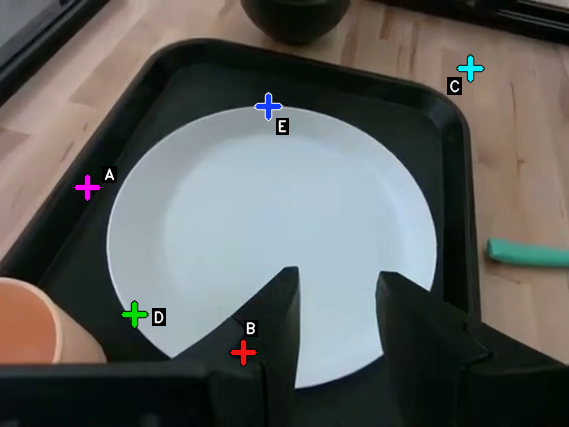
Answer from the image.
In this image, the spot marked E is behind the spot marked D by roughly 11.7 centimeters.
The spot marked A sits 34.1 centimeters from the camera.
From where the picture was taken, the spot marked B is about 6.1 centimeters away.
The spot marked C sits 49.7 centimeters from the camera.
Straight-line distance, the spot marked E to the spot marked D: 23.1 centimeters.
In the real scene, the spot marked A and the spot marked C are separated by 47.8 centimeters, point to point.
